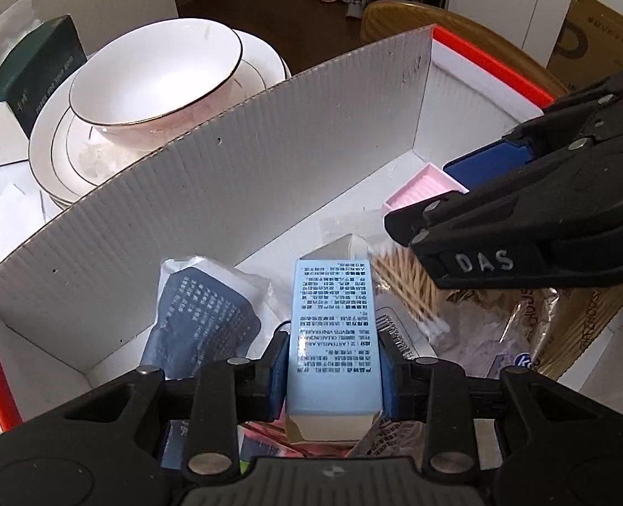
In this photo, of the dark blue packet at pixel (204, 315) and the cardboard box at pixel (280, 161), the more distant one is the cardboard box.
The scene depth at the pale blue carton at pixel (332, 332) is 139mm.
Comparing how far the surface at (62, 298) and the surface at (427, 195) are from the camera, the nearer is the surface at (62, 298).
